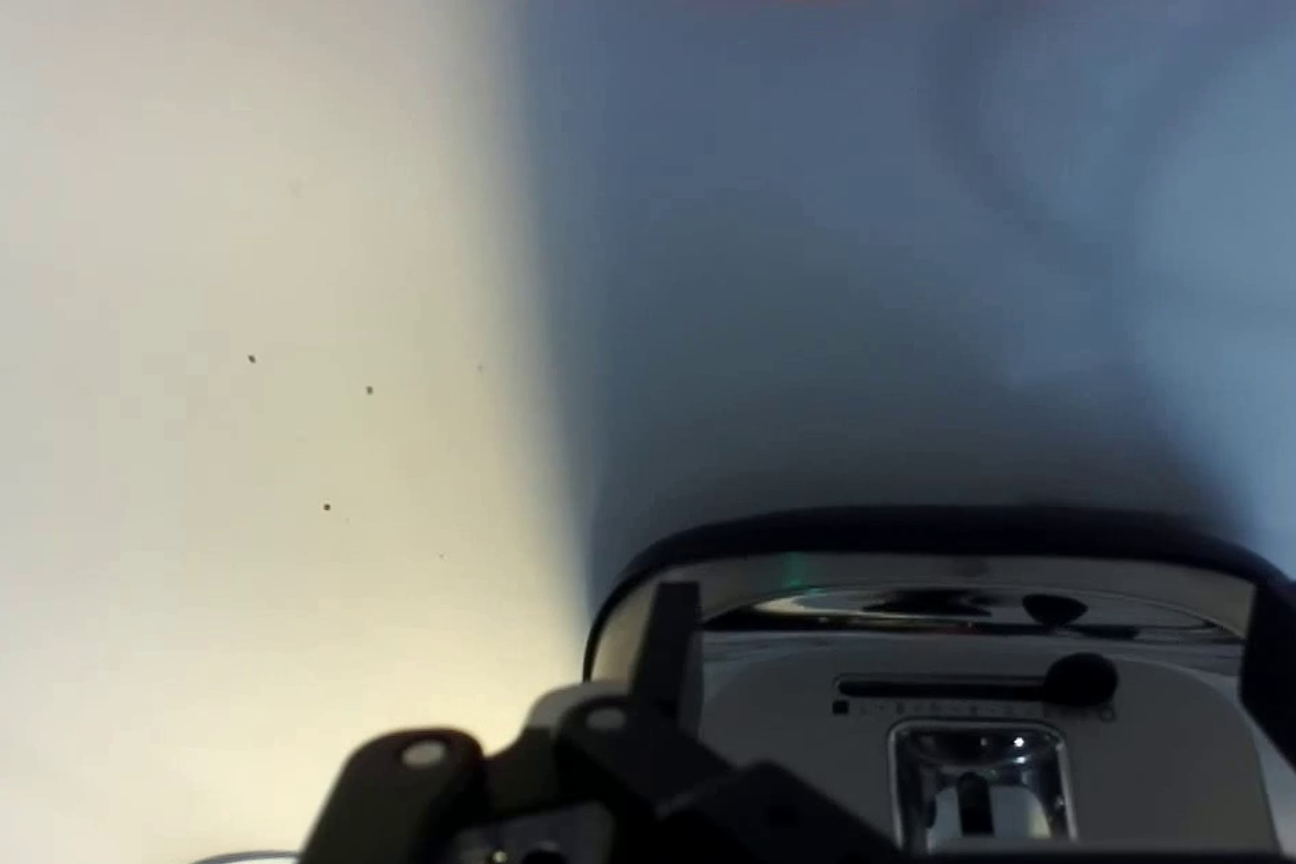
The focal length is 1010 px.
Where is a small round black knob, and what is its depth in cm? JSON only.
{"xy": [1080, 680], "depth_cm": 19.7}
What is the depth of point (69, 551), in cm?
26.4
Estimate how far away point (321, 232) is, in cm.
20.2
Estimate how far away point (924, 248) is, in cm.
19.7
